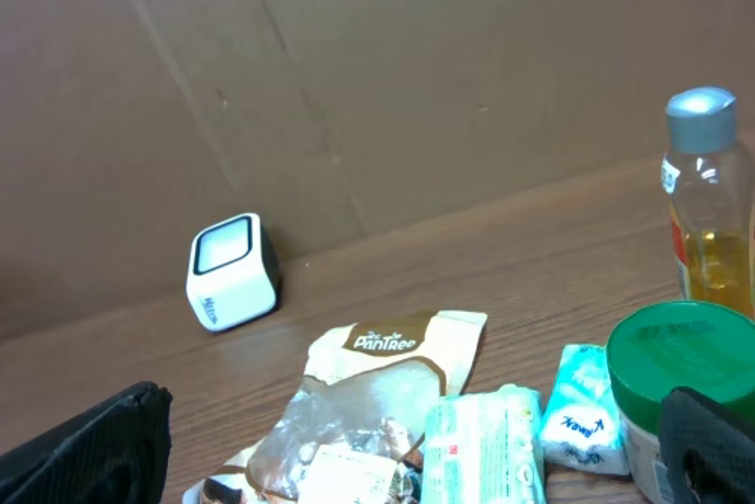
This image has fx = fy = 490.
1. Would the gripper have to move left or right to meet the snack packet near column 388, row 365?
Left
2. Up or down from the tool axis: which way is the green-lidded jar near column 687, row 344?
Down
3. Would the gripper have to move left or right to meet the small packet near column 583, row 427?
Right
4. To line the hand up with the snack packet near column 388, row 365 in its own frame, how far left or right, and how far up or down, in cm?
Left 3.0 centimeters, down 17.7 centimeters
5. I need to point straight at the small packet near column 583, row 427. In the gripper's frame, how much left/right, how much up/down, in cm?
Right 8.4 centimeters, down 13.3 centimeters
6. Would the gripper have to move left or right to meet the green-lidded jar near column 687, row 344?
Right
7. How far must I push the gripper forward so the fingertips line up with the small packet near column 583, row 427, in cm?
12.2 centimeters
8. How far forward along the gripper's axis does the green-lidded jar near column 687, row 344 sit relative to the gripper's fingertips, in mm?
103 millimeters
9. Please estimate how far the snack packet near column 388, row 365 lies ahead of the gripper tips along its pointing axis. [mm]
224 millimeters
